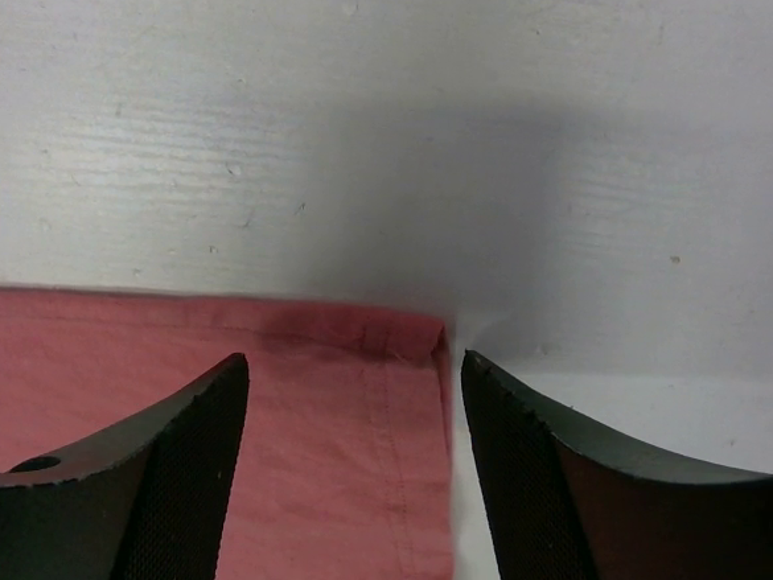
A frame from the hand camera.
How far are the gripper fingertips from the salmon-pink t-shirt at pixel (86, 345) (inches)? Roughly is fine. Answer: ~4 inches.
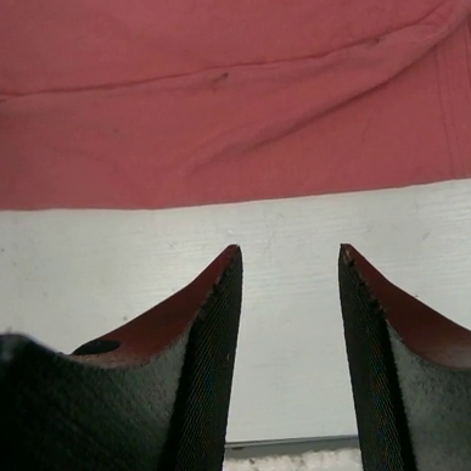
How far are the gripper fingertips from the pink shirt at pixel (201, 34) (inches)? Roughly is fine. Answer: ~10 inches.
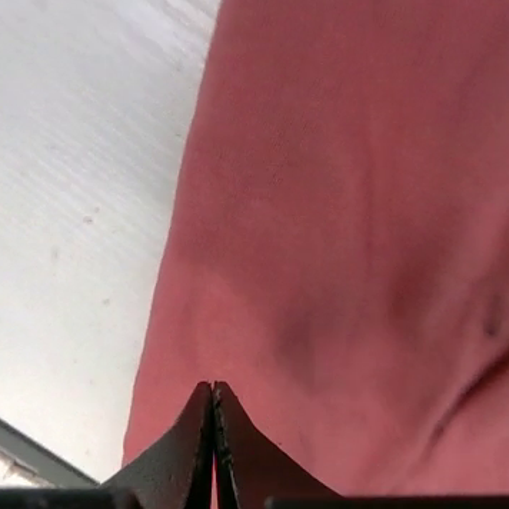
How far are the gripper fingertips from the cloth at pixel (423, 193) (inches)? Roughly is fine. Answer: ~3 inches.
